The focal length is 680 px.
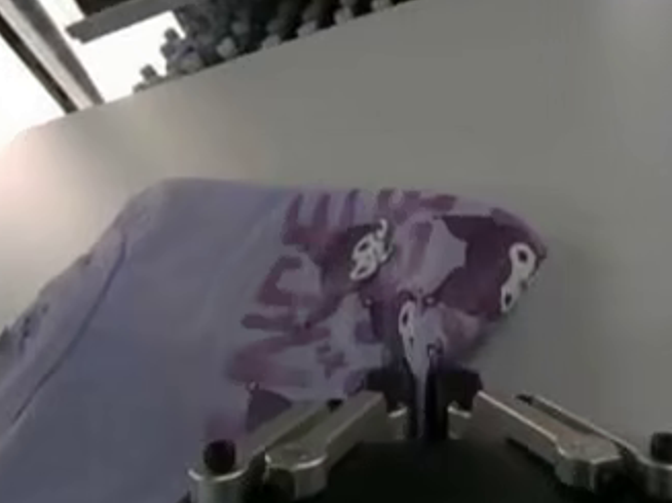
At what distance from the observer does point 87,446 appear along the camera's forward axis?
0.303 metres

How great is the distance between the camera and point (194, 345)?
12.32 inches

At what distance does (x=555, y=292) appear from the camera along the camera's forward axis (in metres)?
0.261

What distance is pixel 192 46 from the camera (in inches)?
53.60

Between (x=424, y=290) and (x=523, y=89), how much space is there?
0.160 m

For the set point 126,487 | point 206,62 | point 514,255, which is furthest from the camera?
point 206,62

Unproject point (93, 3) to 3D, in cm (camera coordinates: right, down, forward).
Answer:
(-41.2, -42.7, 119.9)

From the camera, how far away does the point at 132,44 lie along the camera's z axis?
1.972 m

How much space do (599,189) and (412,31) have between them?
0.705 ft

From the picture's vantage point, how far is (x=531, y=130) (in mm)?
332

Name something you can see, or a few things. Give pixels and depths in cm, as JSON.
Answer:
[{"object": "printed cloth", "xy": [358, 272], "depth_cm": 28.8}]

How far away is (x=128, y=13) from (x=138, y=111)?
2.252 ft

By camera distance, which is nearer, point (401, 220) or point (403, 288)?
point (403, 288)

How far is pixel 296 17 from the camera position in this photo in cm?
122.2

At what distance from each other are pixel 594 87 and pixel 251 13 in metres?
1.044

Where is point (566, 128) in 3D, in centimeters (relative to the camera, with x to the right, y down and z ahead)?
(11.3, -6.0, 32.1)

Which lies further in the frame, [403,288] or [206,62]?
[206,62]

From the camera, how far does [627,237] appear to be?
261mm
